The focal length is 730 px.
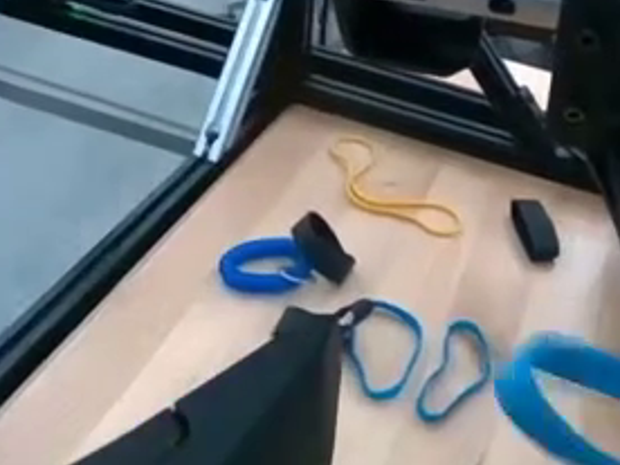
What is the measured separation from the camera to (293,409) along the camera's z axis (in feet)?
0.270

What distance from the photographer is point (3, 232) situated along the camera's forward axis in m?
1.743

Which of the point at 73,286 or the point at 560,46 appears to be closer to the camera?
the point at 560,46

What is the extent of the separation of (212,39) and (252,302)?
12.19 inches

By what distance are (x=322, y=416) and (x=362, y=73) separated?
56.8 cm

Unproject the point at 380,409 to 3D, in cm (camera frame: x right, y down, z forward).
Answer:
(4.0, 9.6, 39.7)

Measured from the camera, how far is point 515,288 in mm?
472

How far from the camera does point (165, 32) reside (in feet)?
2.193

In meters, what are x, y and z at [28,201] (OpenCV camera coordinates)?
(-0.638, -0.074, 1.826)

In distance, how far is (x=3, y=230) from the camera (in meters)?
1.750

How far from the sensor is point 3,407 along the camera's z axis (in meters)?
0.394

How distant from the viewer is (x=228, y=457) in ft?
0.217

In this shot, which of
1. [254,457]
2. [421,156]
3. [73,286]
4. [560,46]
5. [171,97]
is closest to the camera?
[254,457]

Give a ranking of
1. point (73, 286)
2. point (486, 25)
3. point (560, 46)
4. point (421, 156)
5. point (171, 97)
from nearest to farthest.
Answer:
point (560, 46), point (486, 25), point (73, 286), point (421, 156), point (171, 97)

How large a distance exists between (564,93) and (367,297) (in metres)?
0.320

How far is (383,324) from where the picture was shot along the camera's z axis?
0.445 metres

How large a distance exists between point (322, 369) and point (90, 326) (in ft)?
1.197

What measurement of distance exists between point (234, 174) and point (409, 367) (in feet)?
0.695

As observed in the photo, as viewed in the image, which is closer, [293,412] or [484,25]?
[293,412]

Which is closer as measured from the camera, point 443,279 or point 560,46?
point 560,46

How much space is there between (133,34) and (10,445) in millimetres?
397

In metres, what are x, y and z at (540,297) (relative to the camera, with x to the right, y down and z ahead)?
(0.153, 0.043, 0.468)

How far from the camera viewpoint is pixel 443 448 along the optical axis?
380 mm
